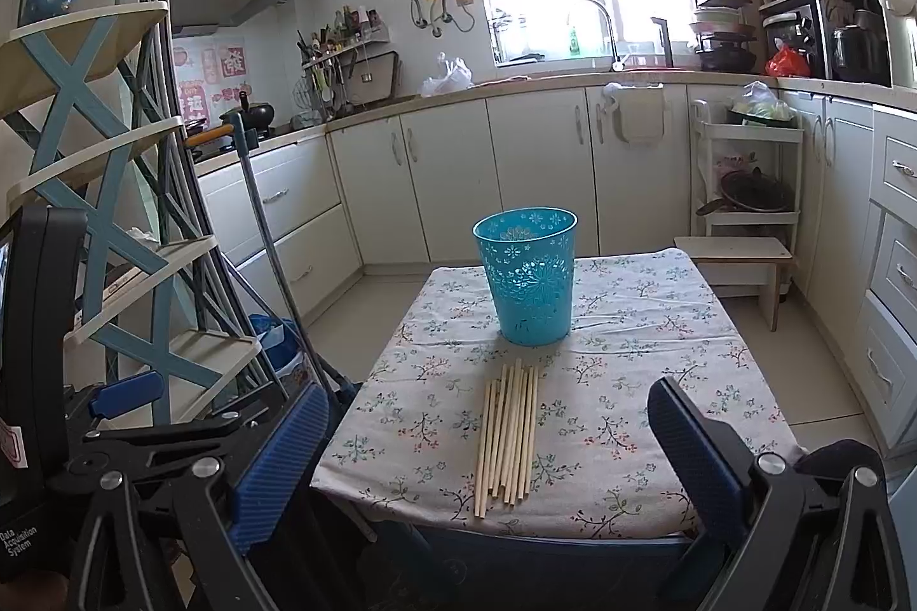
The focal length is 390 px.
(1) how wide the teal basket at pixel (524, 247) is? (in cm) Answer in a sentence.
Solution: Side to side, the width of the teal basket at pixel (524, 247) is about 10.8 cm.
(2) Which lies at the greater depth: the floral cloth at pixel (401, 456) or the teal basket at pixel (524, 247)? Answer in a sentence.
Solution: Of the floral cloth at pixel (401, 456) and the teal basket at pixel (524, 247), the more distant from the viewpoint is the teal basket.
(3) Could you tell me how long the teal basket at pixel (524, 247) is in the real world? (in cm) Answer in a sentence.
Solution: Judging from the image, the teal basket at pixel (524, 247) is about 19.3 cm long.
